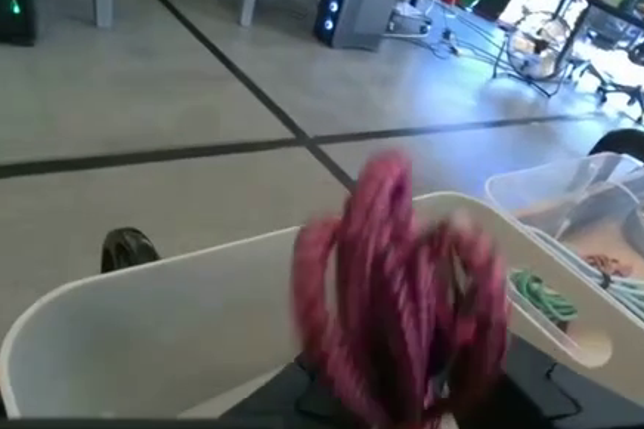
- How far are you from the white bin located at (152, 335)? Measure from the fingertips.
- 7.5 centimeters
